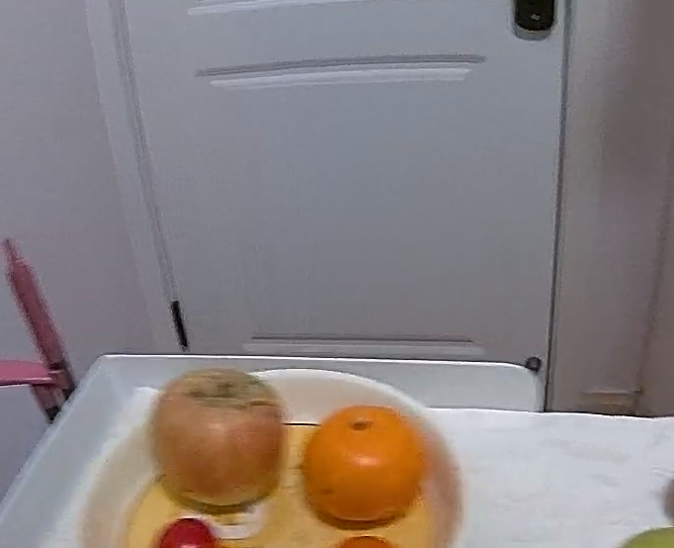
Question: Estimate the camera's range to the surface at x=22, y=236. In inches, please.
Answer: 43.1

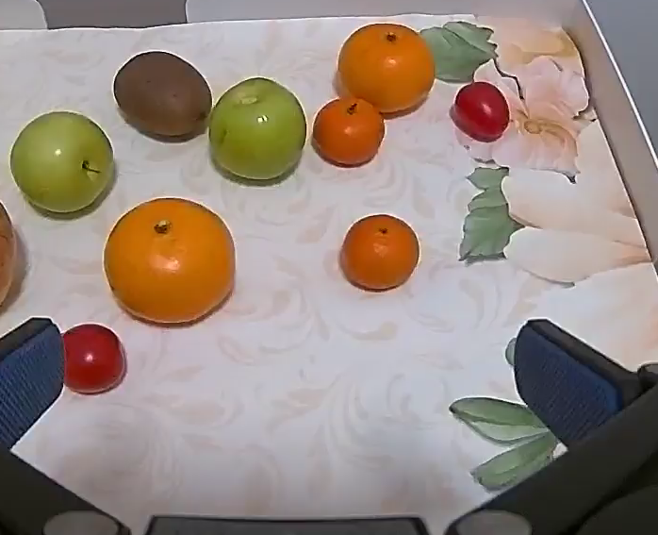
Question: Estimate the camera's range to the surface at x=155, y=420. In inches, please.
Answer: 12.2

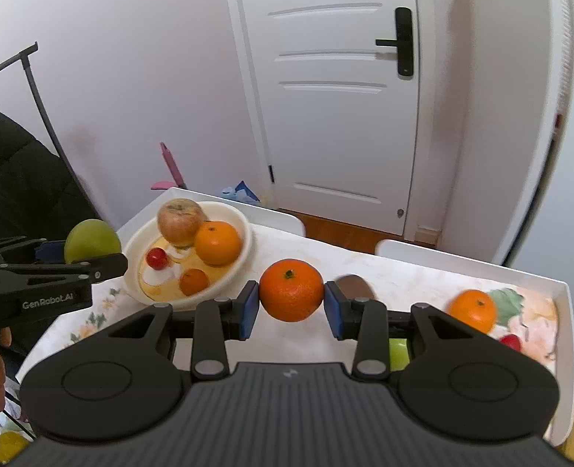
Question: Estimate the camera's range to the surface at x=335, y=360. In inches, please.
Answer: 10.0

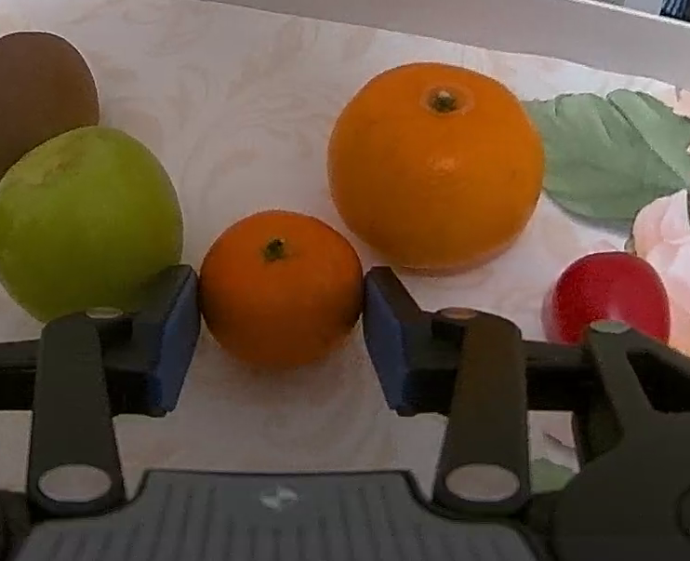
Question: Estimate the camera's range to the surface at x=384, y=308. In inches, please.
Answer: 4.8

